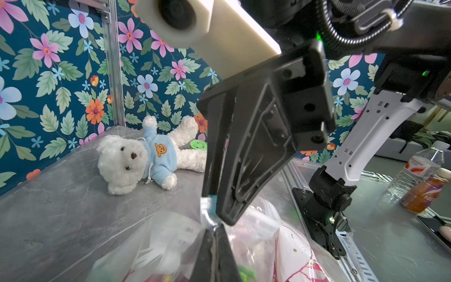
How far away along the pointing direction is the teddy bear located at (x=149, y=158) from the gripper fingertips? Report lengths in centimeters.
approximately 29.9 cm
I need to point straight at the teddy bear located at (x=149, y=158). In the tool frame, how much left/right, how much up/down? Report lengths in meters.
0.185 m left and 0.141 m down
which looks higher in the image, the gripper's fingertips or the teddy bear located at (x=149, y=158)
the teddy bear located at (x=149, y=158)
